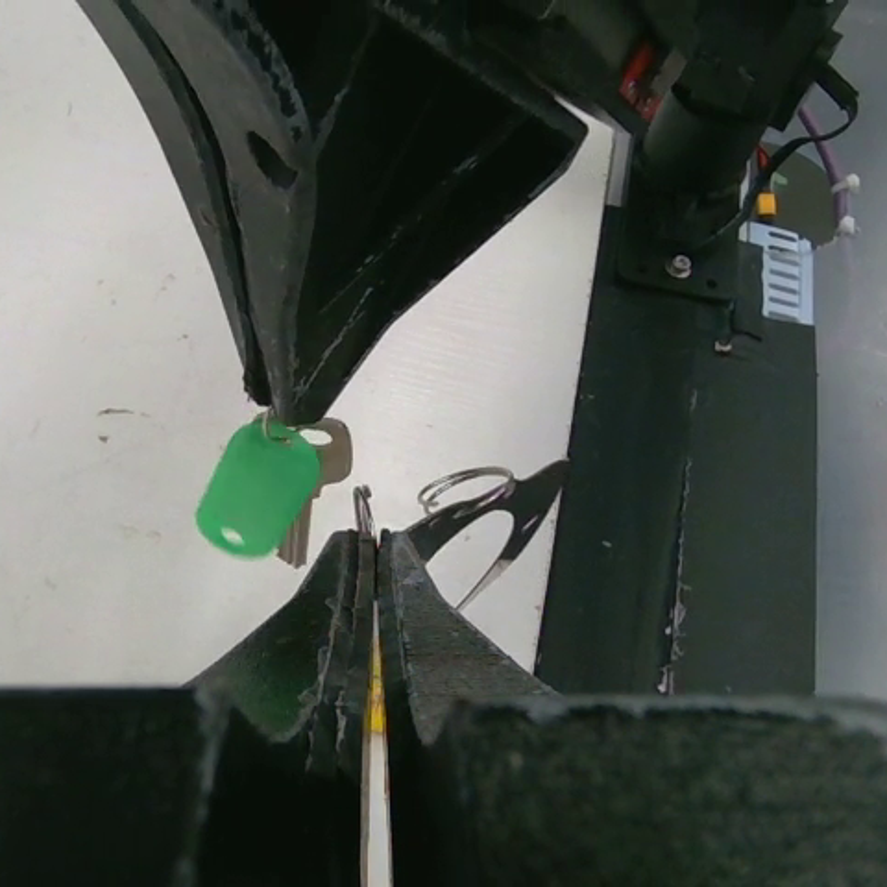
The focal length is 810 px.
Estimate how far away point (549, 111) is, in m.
0.127
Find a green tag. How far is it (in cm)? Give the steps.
Position in the image: (263, 481)
Edge pixels: (217, 470), (300, 511)
Span in pixels = √((300 − 217)² + (511 − 470)²) = 93 px
Actual span ≈ 2.0 cm
Distance = focal length × actual span ÷ span in pixels = 810 × 2.0 ÷ 93 = 17.4 cm
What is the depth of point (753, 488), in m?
0.409
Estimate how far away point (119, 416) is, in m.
0.411
